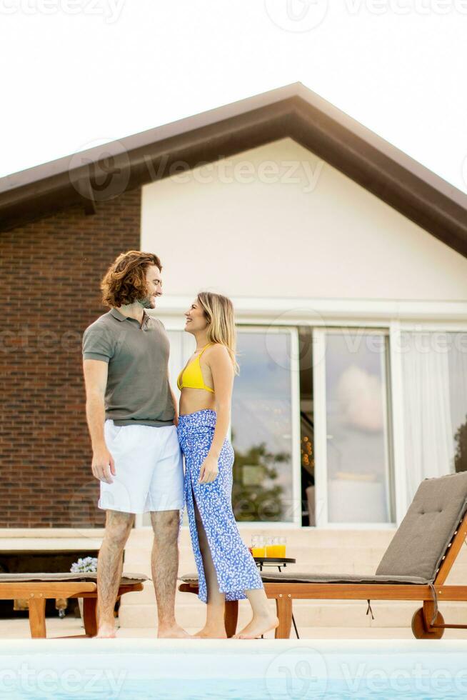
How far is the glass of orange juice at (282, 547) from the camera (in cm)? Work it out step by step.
Edges: (282, 536), (281, 558)
True size ≈ 15.4 cm
Apparent size = √((282 - 281)² + (558 - 536)²) = 22 px
Focal length ≈ 810 px
Distance = focal length · true size / apparent size = 810 · 15.4 / 22 = 567.0 cm
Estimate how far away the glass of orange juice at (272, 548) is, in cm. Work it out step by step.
Edges: (272, 537), (272, 557)
True size ≈ 15.0 cm
Apparent size = 557 - 537 = 20 px
Distance = focal length · true size / apparent size = 810 · 15.0 / 20 = 607.5 cm
